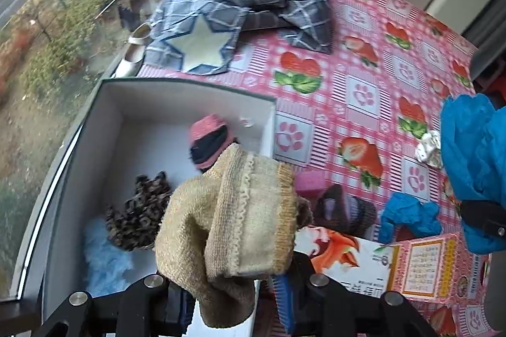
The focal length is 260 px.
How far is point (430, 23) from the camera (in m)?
0.455
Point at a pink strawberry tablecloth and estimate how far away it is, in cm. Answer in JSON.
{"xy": [365, 85], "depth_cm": 40.3}
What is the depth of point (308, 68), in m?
0.400
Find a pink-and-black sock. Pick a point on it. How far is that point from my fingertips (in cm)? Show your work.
Where the fingertips would meet: at (234, 235), depth ≈ 13.1 cm
Pink-and-black sock: at (209, 143), depth ≈ 28.6 cm
Forward = object depth − fingertip depth = 28.6 − 13.1 = 15.5 cm
Right of the fingertips ≈ -2.8 cm
Down from the fingertips ≈ -6.3 cm
Straight-line distance = √(forward² + right² + down²) = √(15.5² + (-2.8)² + (-6.3)²) = 17.0 cm
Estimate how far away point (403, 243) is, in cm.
26.8
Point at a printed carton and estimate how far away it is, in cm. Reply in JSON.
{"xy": [385, 263], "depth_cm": 24.8}
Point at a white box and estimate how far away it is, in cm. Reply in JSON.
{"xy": [196, 93], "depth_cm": 27.6}
